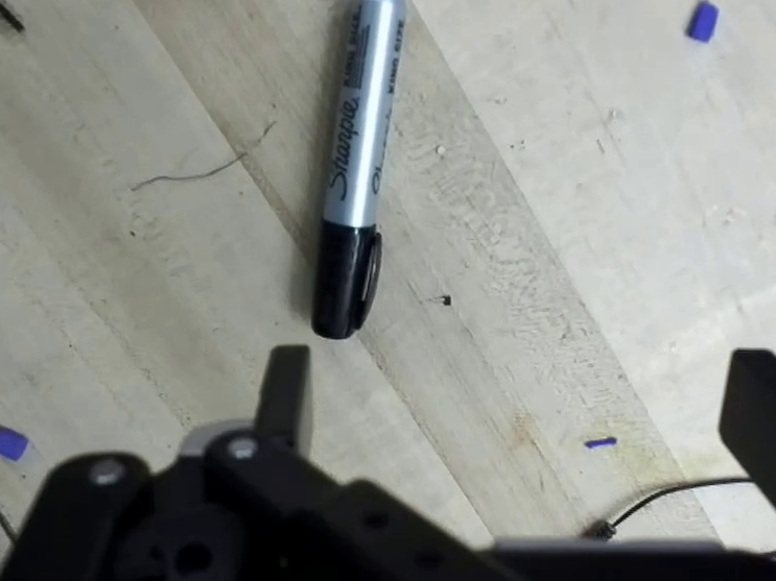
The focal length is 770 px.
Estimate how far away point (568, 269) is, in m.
0.331
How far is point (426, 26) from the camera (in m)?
0.303
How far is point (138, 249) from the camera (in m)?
0.331
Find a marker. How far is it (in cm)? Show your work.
Pixel: (351, 239)
Endpoints: (331, 160), (382, 166)
Apparent size = sqrt((382 - 331)**2 + (166 - 160)**2) = 51 px
Physical size ~ 2.0 cm
Distance from the camera = focal length * physical size / apparent size = 770 * 2.0 / 51 = 30.2 cm
